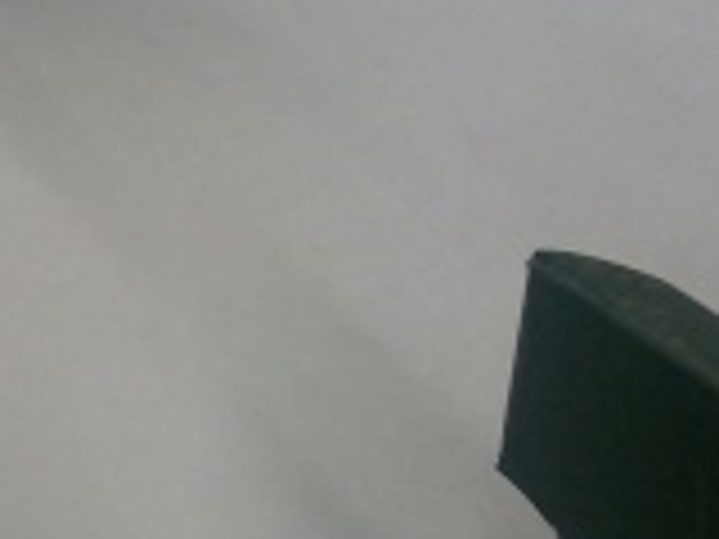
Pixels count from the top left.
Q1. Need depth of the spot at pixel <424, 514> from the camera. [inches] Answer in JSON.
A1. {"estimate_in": 7}

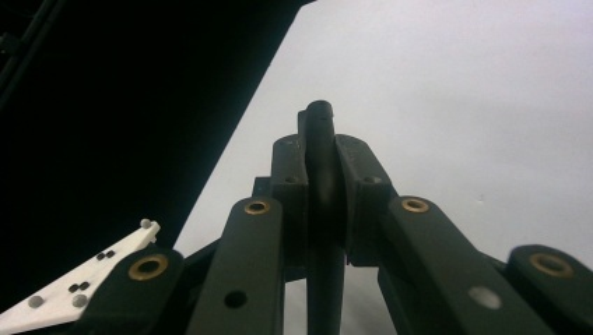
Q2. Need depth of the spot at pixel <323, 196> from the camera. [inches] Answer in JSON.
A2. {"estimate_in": 4}

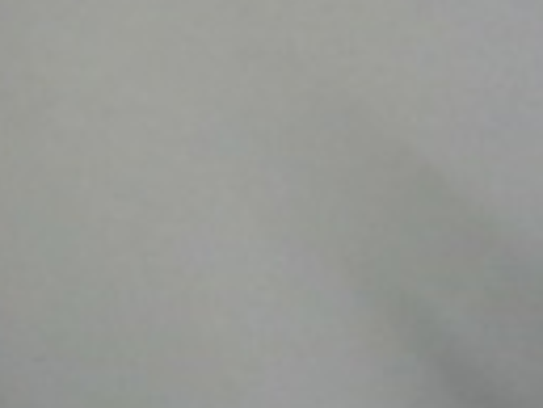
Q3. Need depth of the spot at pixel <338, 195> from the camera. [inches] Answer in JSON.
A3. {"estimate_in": 7}

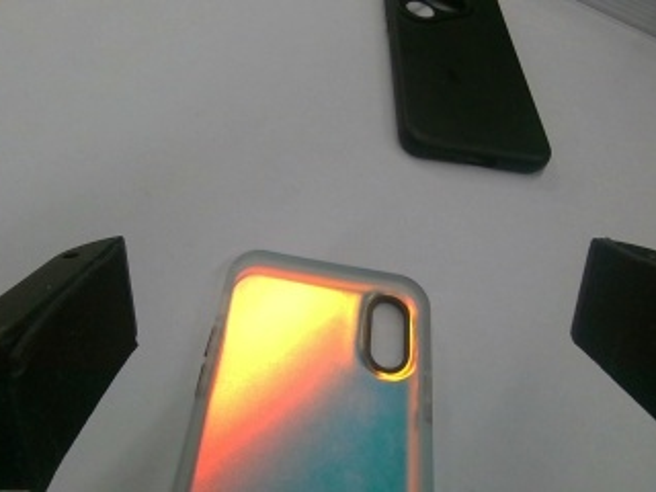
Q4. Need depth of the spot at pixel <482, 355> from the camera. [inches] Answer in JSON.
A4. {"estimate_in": 7}

